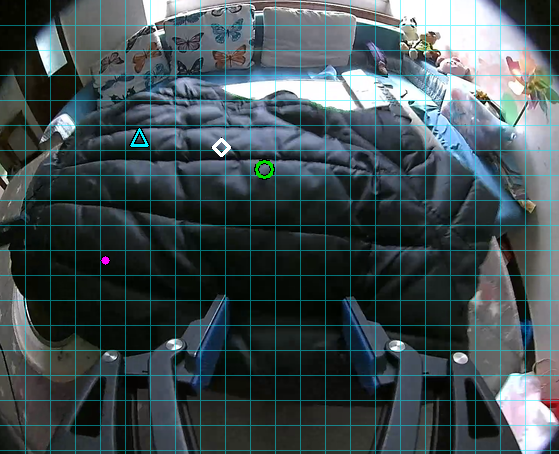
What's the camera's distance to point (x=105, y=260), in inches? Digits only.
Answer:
4.2
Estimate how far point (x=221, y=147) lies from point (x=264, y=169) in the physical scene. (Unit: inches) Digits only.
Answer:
1.6
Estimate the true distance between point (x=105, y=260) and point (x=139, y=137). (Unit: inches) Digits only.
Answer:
4.3
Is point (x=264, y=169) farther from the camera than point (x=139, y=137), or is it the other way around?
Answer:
point (x=139, y=137)
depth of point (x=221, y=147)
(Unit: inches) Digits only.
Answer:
5.6
